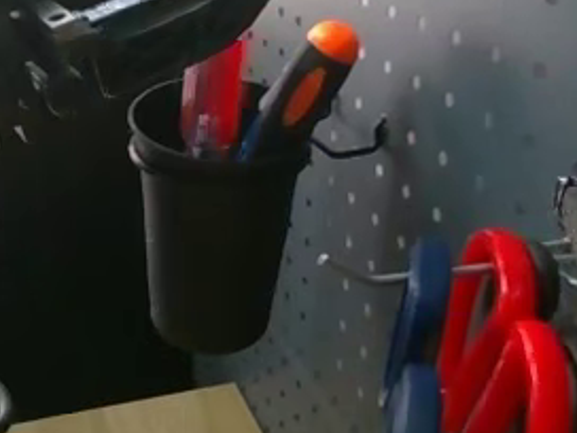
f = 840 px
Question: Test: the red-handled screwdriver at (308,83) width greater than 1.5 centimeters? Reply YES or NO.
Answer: YES

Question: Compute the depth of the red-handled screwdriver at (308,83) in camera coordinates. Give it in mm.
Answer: 352

